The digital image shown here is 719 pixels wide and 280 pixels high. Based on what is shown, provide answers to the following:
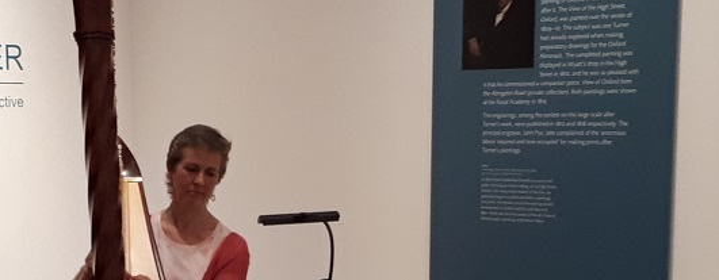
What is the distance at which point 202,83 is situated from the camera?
4447 millimetres

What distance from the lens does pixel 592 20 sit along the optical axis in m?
3.57

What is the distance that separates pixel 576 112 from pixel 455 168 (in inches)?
17.6

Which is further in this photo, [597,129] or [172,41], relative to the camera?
[172,41]

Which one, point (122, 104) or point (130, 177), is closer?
point (130, 177)

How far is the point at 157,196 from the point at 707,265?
218 centimetres

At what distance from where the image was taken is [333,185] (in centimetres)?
413

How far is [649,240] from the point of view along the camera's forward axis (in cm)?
352

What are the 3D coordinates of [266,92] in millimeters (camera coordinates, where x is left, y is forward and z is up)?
(345, 4285, 173)

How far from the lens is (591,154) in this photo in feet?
11.8

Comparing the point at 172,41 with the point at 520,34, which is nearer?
the point at 520,34

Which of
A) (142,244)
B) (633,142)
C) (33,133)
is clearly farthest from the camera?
(33,133)

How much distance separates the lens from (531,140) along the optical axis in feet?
12.1

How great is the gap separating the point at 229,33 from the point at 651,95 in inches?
63.3

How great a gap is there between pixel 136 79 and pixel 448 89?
1.44m

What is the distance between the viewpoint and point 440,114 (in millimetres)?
3856

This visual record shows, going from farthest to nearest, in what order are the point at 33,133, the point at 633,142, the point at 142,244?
the point at 33,133, the point at 633,142, the point at 142,244

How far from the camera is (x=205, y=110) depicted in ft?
14.6

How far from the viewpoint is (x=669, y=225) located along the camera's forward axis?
3516 millimetres

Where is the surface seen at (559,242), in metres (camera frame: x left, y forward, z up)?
(-0.61, 3.65, -0.32)

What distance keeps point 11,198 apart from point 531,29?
1.92m

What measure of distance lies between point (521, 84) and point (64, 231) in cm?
180

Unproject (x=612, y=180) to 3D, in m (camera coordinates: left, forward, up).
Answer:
(-0.75, 3.57, -0.12)
